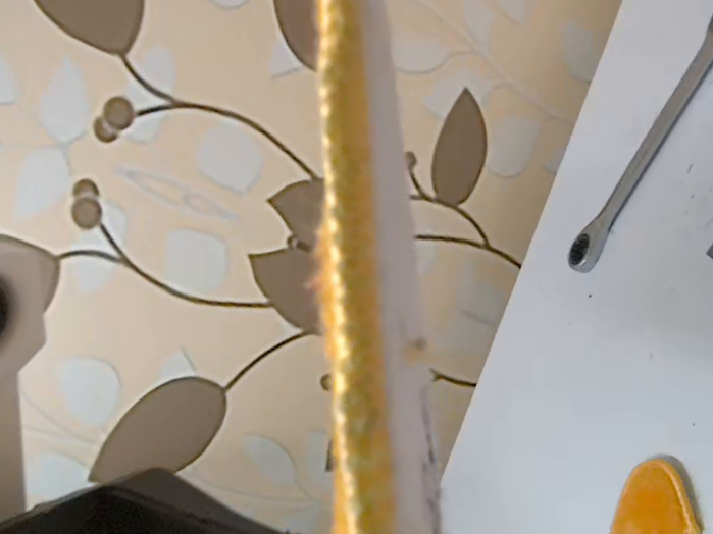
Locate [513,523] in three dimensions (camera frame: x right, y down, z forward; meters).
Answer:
(0.125, 0.189, 0.520)

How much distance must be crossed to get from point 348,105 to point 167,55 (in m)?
0.620

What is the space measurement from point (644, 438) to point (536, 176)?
0.374 m

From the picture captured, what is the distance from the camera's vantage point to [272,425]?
720mm

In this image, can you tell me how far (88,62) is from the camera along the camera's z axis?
2.126 ft

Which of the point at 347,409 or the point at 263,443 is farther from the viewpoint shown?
the point at 263,443

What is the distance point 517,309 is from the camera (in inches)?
25.30

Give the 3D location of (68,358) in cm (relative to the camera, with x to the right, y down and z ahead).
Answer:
(-27.8, 8.5, 67.5)

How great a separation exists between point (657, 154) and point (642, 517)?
0.820 ft

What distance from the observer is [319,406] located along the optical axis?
2.384 ft

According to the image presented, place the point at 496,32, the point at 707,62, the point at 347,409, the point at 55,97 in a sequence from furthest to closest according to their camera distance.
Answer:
the point at 496,32
the point at 55,97
the point at 707,62
the point at 347,409

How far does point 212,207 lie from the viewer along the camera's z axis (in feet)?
2.239

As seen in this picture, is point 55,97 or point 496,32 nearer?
point 55,97

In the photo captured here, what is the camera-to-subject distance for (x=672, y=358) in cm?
41.6

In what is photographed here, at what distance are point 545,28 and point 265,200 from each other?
1.080 ft

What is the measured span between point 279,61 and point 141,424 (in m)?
0.362

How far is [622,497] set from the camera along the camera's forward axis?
41.1 cm

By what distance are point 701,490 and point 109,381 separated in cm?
54.2

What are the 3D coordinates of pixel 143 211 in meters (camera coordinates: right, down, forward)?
(-0.201, -0.047, 0.672)

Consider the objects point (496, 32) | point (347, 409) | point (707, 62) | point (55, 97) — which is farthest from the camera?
point (496, 32)

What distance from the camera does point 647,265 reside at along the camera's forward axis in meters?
0.470

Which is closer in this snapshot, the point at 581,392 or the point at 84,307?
the point at 581,392

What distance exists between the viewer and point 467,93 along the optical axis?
0.713 m
